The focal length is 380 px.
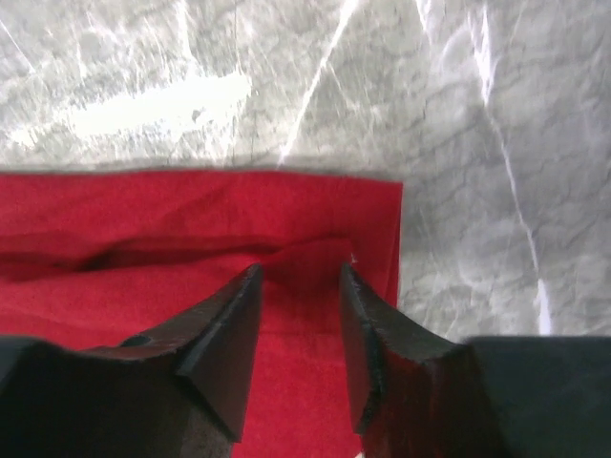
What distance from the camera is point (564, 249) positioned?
152 millimetres

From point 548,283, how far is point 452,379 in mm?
149

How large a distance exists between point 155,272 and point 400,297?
4.36 inches

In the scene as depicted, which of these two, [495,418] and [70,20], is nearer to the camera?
[495,418]

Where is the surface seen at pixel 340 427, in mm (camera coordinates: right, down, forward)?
(14, 106, 196)

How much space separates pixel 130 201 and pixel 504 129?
15.7cm

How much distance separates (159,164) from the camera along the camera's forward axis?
16.5 cm

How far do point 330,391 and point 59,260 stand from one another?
15.2cm

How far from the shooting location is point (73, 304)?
6.71 inches

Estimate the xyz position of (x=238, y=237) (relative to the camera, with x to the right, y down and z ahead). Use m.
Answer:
(-0.033, 0.005, 0.167)

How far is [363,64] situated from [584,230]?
109mm

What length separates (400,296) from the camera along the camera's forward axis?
172mm

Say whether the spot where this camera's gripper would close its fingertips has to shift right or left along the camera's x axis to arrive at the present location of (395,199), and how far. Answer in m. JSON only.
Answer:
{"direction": "right", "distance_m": 0.038}

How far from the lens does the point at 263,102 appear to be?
0.487 feet

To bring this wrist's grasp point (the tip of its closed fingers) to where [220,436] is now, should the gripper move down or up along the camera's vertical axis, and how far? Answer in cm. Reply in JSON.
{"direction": "down", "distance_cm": 3.0}

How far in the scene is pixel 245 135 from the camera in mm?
155

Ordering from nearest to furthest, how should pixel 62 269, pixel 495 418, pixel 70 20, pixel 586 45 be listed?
pixel 495 418, pixel 586 45, pixel 70 20, pixel 62 269

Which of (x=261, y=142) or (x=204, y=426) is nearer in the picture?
(x=204, y=426)

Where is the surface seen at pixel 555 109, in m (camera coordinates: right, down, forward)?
(0.087, -0.042, 0.134)

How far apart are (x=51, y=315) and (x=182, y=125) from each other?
0.367 ft

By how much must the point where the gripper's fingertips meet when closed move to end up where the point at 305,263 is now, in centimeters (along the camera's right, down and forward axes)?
(0.2, -0.3, 1.1)

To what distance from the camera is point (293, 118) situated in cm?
14.9

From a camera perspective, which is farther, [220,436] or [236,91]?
[236,91]

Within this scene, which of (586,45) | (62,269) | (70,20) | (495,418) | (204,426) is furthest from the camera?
(62,269)

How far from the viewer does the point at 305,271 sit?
0.16 metres

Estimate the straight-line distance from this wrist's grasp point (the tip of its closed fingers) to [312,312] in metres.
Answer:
0.03

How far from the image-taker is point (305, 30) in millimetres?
137
